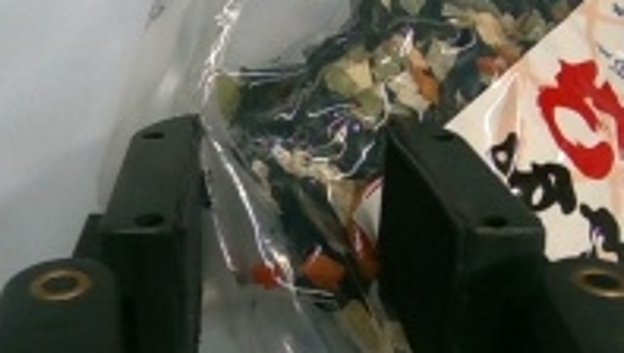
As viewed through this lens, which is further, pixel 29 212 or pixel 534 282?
pixel 29 212

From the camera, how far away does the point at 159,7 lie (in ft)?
0.39

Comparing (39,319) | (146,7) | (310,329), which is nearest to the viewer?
(39,319)

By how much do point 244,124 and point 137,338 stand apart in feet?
0.12

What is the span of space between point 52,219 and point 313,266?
3.9cm

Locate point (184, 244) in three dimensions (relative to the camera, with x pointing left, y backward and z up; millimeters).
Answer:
(15, -76, -8)

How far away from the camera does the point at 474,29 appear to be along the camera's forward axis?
133 millimetres

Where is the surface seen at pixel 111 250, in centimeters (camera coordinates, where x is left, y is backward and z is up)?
(2.2, -7.2, -0.8)

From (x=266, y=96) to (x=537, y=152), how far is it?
52 millimetres

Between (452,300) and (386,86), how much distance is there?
0.04 meters

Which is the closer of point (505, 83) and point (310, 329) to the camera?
point (310, 329)

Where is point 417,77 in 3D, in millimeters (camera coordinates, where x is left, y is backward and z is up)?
(-17, -116, 16)

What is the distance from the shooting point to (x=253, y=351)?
94mm

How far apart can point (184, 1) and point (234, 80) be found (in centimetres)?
2.5

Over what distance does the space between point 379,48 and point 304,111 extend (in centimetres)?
2.0

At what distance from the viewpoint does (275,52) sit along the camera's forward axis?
0.351 feet

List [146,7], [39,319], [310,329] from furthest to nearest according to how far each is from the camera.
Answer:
[146,7], [310,329], [39,319]

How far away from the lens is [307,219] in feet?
0.31

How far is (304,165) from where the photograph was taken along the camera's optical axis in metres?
0.10

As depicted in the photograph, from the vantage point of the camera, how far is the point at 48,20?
111mm

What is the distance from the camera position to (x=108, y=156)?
105 mm

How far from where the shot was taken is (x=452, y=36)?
128 millimetres

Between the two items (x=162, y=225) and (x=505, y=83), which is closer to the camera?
(x=162, y=225)
